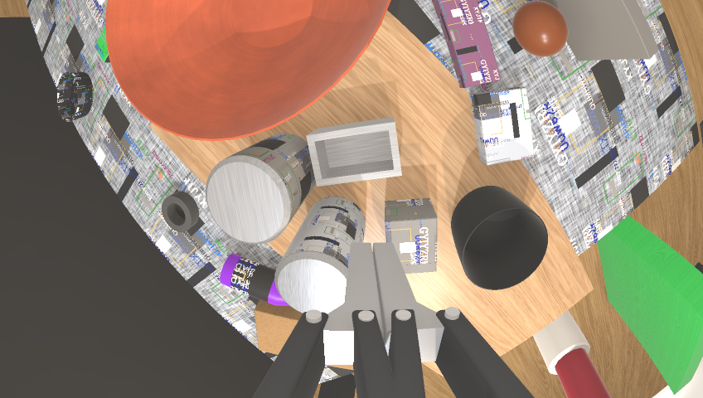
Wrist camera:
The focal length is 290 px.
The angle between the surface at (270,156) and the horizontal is 90 degrees.
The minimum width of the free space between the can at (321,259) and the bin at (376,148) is 1 inch.
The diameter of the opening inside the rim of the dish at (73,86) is 3 inches.
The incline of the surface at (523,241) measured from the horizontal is 87 degrees.
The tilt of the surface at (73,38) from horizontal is 0 degrees.
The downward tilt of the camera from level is 68 degrees.
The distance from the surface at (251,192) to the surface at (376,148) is 5 inches.
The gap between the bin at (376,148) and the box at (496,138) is 3 inches.
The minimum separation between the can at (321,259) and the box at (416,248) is 1 inch.
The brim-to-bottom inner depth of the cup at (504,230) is 3 inches.
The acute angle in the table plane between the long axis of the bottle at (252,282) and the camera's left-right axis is 18 degrees.
